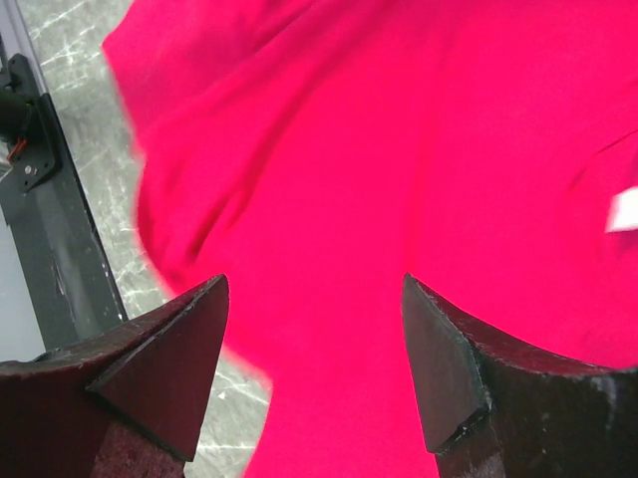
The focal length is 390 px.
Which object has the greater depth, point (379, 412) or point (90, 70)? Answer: Point (90, 70).
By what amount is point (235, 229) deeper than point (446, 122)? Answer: About 6.4 cm further away.
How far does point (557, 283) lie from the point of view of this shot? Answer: About 27.0 cm.
